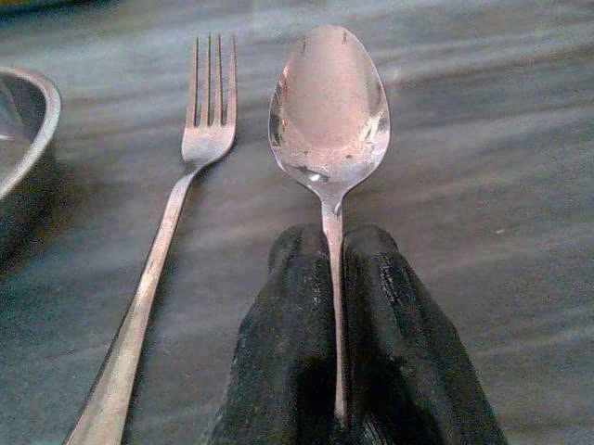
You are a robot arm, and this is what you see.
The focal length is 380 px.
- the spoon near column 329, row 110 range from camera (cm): 12.3
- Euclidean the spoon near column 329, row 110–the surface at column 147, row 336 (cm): 8.6
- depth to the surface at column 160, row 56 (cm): 21.4
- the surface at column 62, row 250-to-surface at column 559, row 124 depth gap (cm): 2.2
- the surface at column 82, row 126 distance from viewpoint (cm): 17.0
